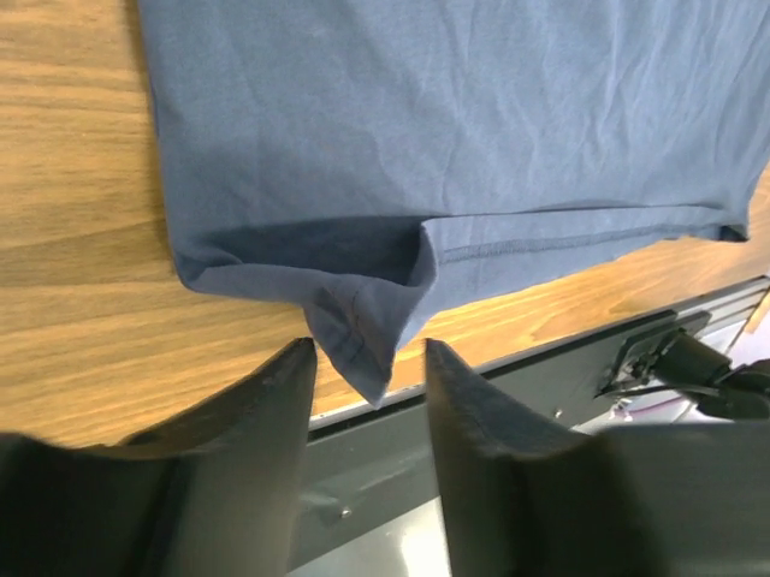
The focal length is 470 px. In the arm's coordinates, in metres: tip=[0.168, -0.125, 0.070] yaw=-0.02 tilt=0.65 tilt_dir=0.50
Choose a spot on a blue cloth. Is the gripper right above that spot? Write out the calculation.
Blue cloth: at (380, 165)
Going straight down, the gripper lands at: (352, 329)
Error right in the image ≈ 0.045 m
Error up in the image ≈ 0.033 m
Image right, in the arm's axes = (cos(yaw), sin(yaw)) = (cos(-0.02), sin(-0.02)) = (1.000, -0.020)
Image up, in the arm's axes = (-sin(yaw), cos(yaw)) = (0.020, 1.000)
Move = error right × image right + error up × image up = 0.045 × (1.000, -0.020) + 0.033 × (0.020, 1.000) = (0.046, 0.032) m
Target = tip + move = (0.168, -0.125) + (0.046, 0.032) = (0.214, -0.093) m
Distance to move = √(0.046² + 0.032²) = 0.056 m
Lined up (within 0.02 m)? 0.056 ≥ 0.02, so no
